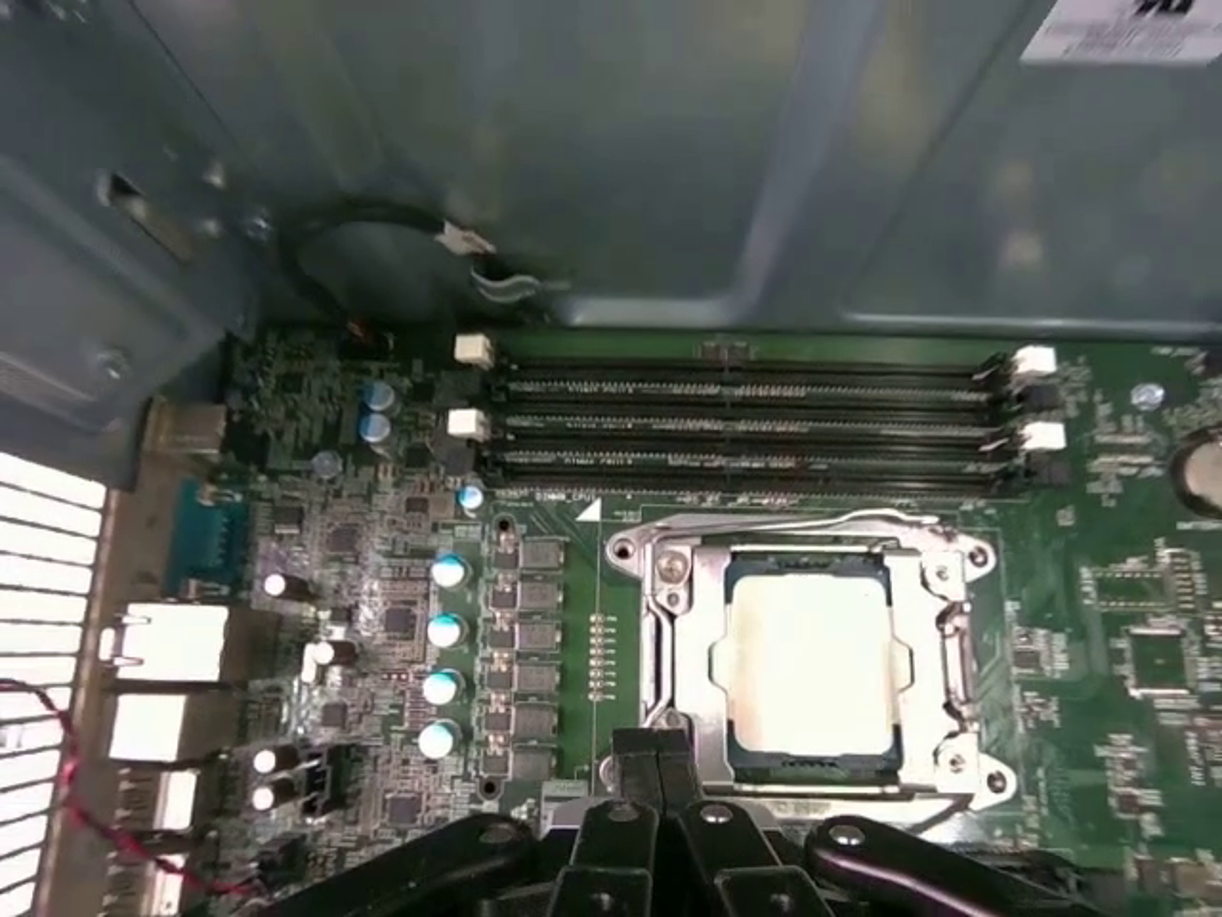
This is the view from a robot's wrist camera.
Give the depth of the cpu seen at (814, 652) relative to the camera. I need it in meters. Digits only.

0.187

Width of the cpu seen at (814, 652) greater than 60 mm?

No.

